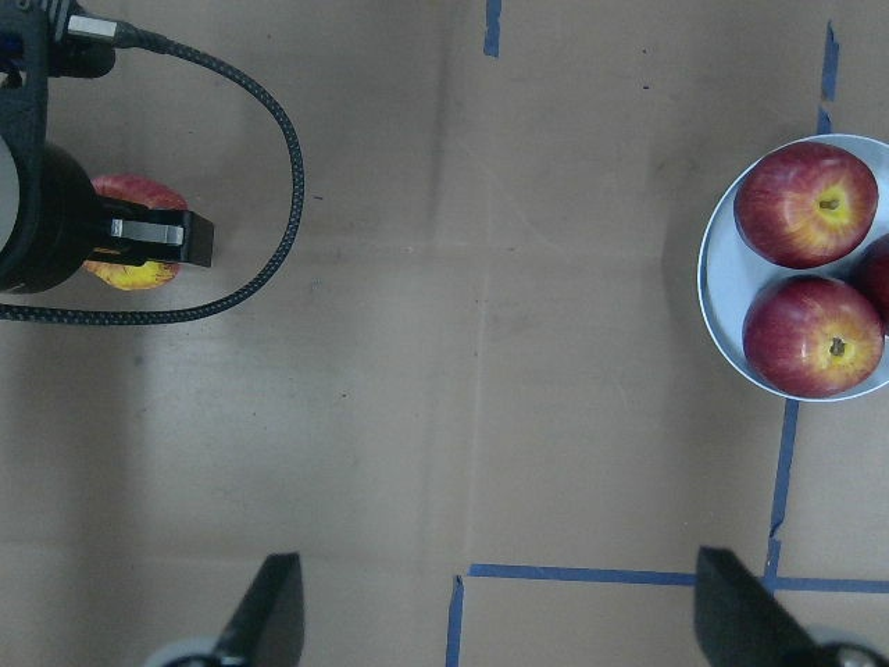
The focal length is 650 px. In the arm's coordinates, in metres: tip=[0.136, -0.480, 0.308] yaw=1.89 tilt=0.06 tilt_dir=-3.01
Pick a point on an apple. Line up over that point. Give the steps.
Apple: at (807, 200)
Going straight down, the gripper lands at: (461, 389)
Gap right in the image ≈ 0.208 m
Gap up in the image ≈ 0.119 m
Image right, in the arm's axes = (cos(yaw), sin(yaw)) = (cos(1.89), sin(1.89)) = (-0.314, 0.949)
Image up, in the arm's axes = (-sin(yaw), cos(yaw)) = (-0.949, -0.314)
Move = gap right × image right + gap up × image up = 0.208 × (-0.314, 0.949) + 0.119 × (-0.949, -0.314) = (-0.178, 0.160) m
New position = tip + move = (0.136, -0.480) + (-0.178, 0.160) = (-0.042, -0.320) m
Length of the move = √((-0.178)² + 0.160²) = 0.239 m
Lined up to begin with (within 0.02 m)? 0.239 ≥ 0.02, so no
